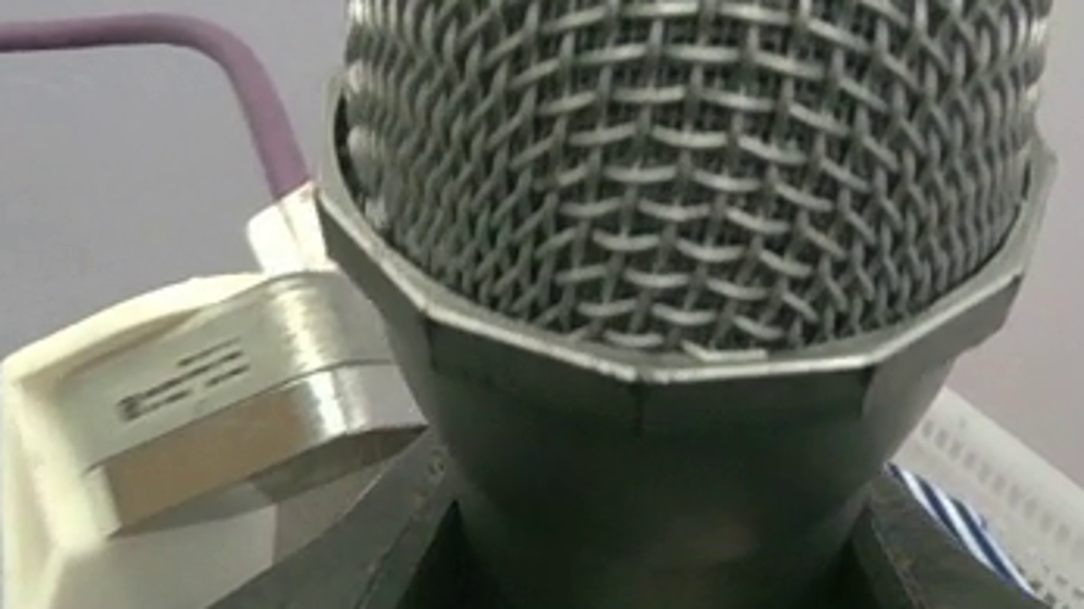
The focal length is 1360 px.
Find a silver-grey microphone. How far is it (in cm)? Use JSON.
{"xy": [682, 188], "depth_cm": 8.4}
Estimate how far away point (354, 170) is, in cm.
9.7
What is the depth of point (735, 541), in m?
0.103
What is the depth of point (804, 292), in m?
0.088
